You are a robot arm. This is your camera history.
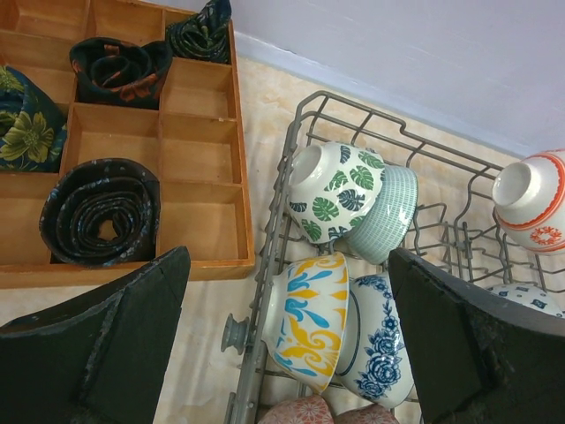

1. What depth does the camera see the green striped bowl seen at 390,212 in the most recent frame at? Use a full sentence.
The distance from the camera to the green striped bowl seen at 390,212 in the most recent frame comes out to 328 millimeters.
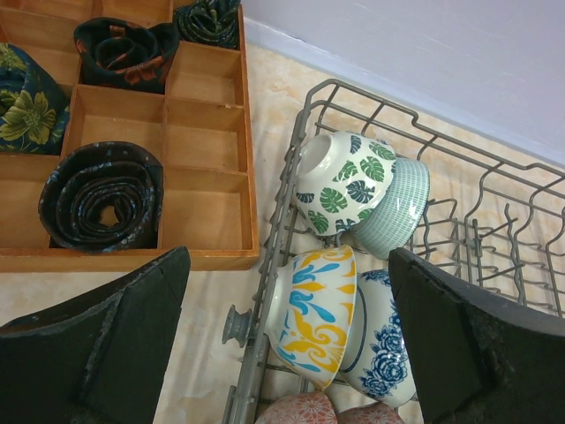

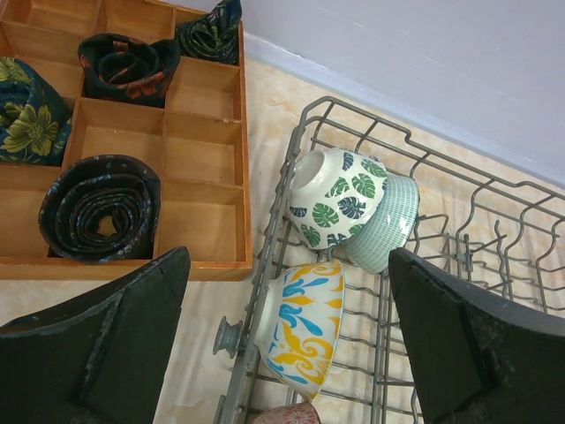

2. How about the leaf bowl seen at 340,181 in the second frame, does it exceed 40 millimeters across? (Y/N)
Y
